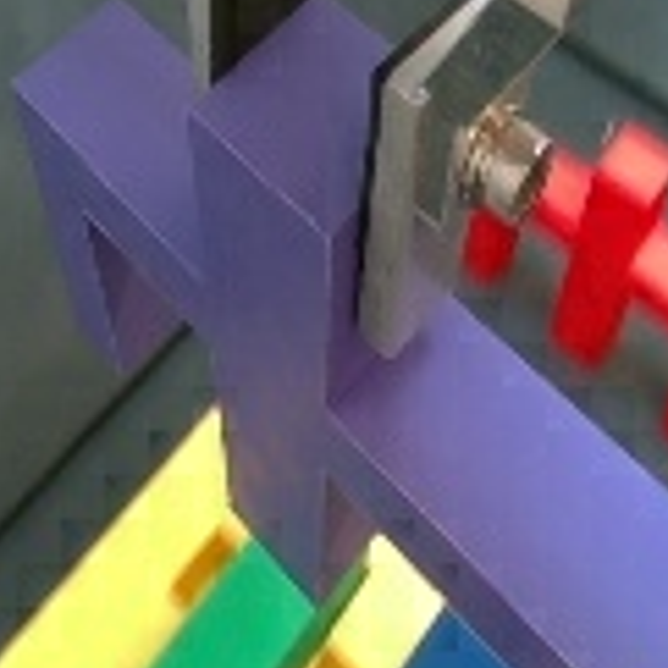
Need to know the nearer one: the surface at (532, 598) or the surface at (96, 604). Reply in plain English.
Answer:
Pretty sure it's the surface at (532, 598).
By what amount is the surface at (494, 289) deeper than the surface at (654, 576)? Round it. Reply in plain English.
Answer:
The surface at (494, 289) is 15in farther back.
How long would a straight line from the surface at (151, 527) to the surface at (654, 576) be? Round it. Reply in plain English.
Answer:
Roughly 11in.
